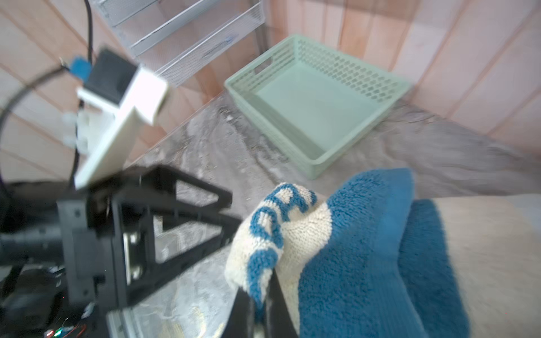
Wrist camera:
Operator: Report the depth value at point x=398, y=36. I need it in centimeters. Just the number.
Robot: 38.3
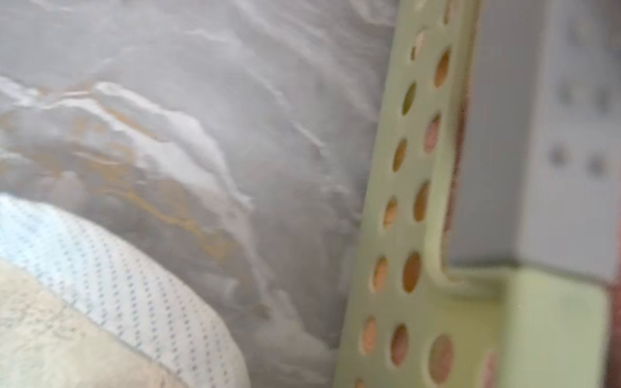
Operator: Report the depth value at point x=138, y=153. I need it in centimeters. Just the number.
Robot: 11.4
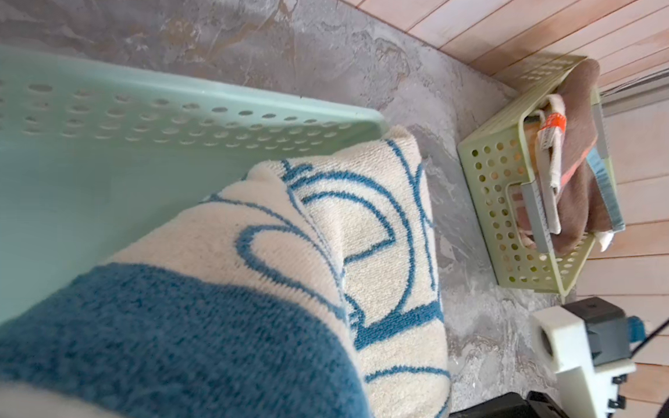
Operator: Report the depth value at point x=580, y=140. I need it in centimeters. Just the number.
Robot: 44.3
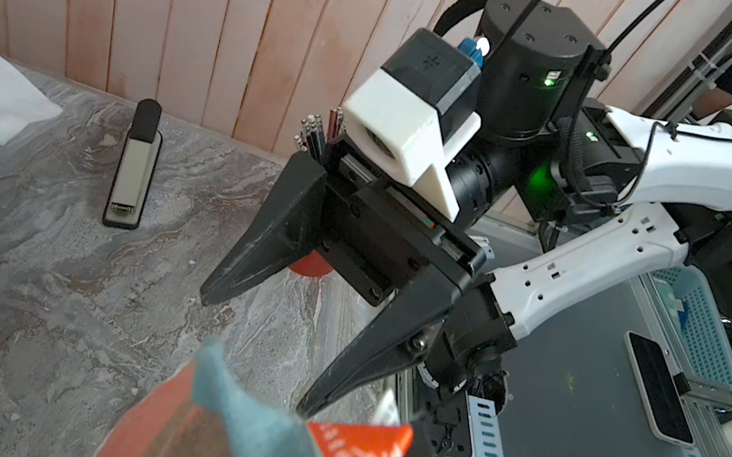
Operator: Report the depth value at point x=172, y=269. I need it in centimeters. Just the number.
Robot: 55.5
